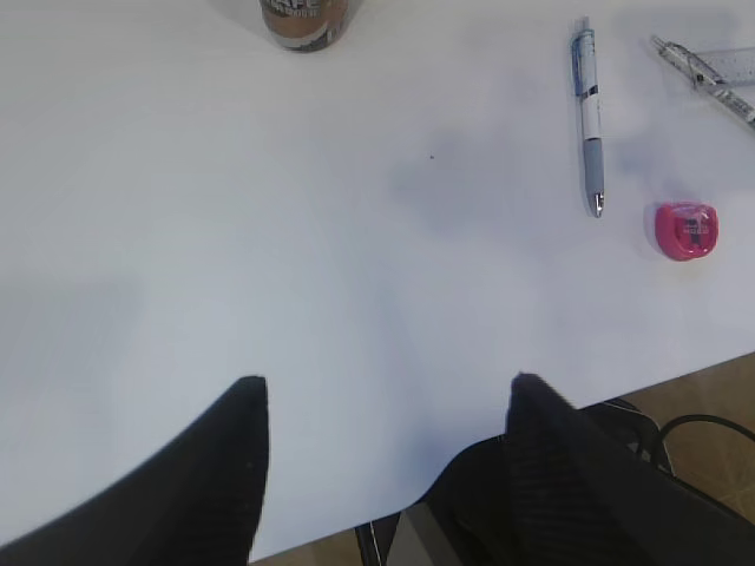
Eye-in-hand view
Tell me the sideways distance I'd have to cover to line up with the coffee bottle. Roughly is fine. left: 2 in
The pen at pixel <583, 46> sideways from the fingers: how far? Roughly is fine. right: 6 in
How big a vertical shift, in the end effector's frame, aims the gripper at the pen at pixel <583, 46>? Roughly is fine. up: 3 in
In the wrist camera image, does the gripper need to move up or down to point straight at the coffee bottle? up
From this vantage point, how far off is the coffee bottle? Roughly is fine. 14 in
